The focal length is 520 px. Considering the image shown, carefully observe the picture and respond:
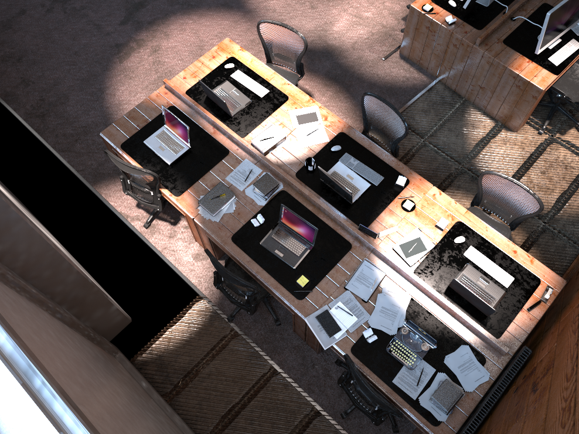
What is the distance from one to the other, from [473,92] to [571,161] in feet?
4.33

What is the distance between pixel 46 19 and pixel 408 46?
469 cm

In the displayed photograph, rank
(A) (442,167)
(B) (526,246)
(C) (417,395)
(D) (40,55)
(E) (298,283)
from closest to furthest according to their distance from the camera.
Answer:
(C) (417,395), (E) (298,283), (B) (526,246), (A) (442,167), (D) (40,55)

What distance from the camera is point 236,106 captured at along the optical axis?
5177mm

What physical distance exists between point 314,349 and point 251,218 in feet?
4.38

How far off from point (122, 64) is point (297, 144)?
2.86 meters

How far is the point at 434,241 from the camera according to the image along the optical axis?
4.52 metres

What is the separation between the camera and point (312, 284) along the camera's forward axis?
14.3 ft

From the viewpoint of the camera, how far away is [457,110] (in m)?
6.07

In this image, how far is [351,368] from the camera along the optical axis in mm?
3779

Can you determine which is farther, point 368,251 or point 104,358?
point 368,251

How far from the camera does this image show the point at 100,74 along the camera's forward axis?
6377 millimetres

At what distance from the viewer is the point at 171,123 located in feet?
16.1

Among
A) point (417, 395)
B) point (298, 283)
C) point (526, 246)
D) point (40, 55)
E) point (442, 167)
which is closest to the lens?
point (417, 395)

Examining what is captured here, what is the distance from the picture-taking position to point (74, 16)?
6832 mm

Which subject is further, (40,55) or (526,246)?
(40,55)

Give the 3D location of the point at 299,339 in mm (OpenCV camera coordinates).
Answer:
(91, 1150, 4886)

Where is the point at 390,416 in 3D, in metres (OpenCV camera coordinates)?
(0.87, 1.73, 4.49)

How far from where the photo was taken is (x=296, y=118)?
5.13m

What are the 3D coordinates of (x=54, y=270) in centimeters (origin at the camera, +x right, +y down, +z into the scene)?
(-157, 36, 347)

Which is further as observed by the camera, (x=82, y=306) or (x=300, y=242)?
(x=300, y=242)

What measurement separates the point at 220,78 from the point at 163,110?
2.65ft

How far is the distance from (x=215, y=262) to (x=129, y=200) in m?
1.94
